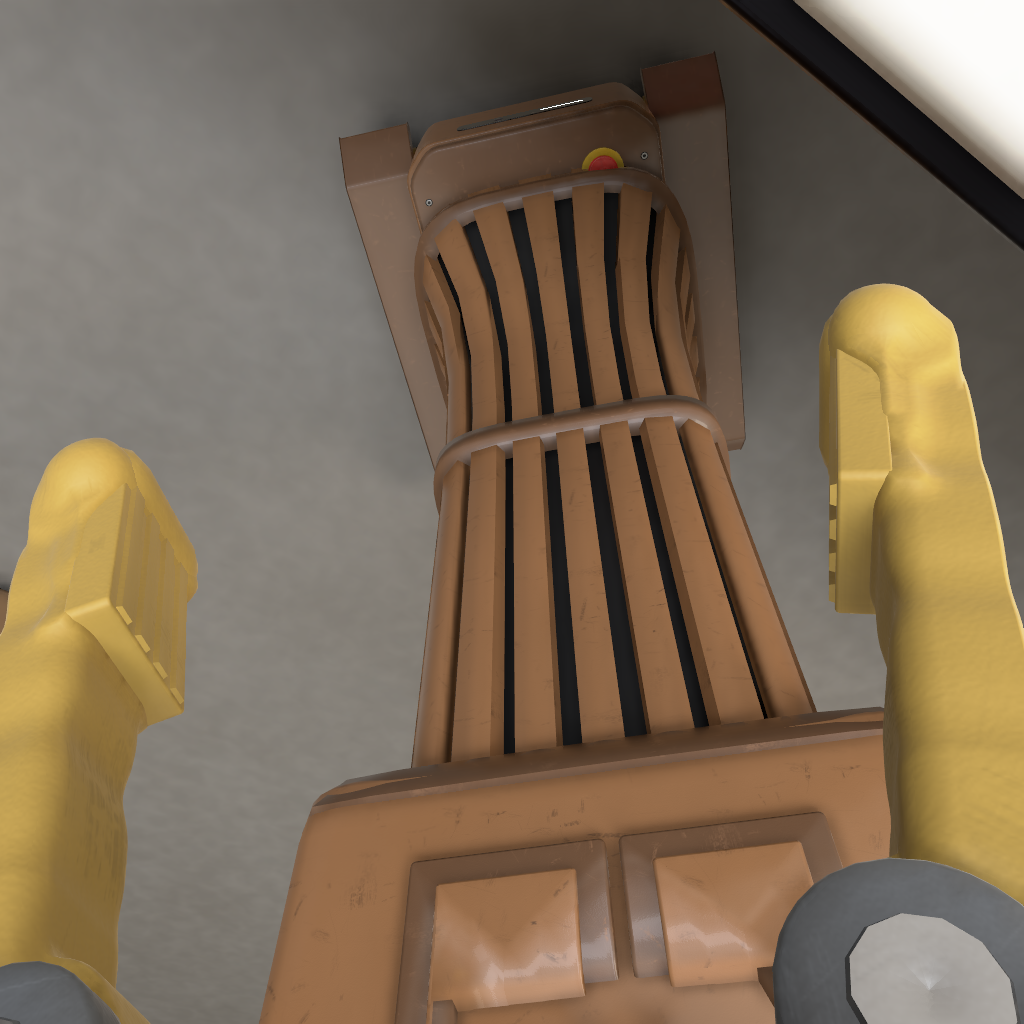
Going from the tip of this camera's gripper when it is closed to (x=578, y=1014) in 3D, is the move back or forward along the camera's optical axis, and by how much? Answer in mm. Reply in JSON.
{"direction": "forward", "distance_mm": 208}

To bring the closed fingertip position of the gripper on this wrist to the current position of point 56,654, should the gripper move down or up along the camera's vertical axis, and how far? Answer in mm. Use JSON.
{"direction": "down", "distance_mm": 27}

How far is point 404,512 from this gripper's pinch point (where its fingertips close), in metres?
1.390

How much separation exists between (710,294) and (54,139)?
2.919 ft

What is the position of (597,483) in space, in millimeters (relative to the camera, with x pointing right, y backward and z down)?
(69, -700, -23)

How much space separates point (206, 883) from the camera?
2223 mm

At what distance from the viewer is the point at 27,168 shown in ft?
3.816

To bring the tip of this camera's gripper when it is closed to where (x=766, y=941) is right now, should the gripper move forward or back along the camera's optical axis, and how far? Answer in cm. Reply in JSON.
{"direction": "forward", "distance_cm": 20.8}

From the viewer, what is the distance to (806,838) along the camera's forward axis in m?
0.377

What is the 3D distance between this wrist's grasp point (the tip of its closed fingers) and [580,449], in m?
0.574

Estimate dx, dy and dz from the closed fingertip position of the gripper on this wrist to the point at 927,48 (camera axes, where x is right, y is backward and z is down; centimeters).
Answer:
(16.1, -19.0, -16.3)

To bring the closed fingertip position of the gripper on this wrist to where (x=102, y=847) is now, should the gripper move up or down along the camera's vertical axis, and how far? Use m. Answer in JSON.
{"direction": "down", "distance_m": 0.046}

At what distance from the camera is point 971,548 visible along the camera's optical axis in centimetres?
8.3

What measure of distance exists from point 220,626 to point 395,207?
3.117 ft

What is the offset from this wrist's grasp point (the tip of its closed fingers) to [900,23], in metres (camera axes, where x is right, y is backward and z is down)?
(0.149, -0.185, -0.170)

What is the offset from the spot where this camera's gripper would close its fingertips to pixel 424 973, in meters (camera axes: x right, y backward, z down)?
(-0.032, -0.229, 0.205)

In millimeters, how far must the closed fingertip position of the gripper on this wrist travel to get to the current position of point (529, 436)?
602

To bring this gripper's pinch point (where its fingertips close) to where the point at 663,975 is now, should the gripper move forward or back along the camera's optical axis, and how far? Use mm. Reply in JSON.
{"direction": "forward", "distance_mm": 213}

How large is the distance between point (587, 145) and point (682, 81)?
157 millimetres

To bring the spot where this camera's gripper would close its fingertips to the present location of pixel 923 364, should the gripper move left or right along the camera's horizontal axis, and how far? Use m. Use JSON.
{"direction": "right", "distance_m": 0.056}
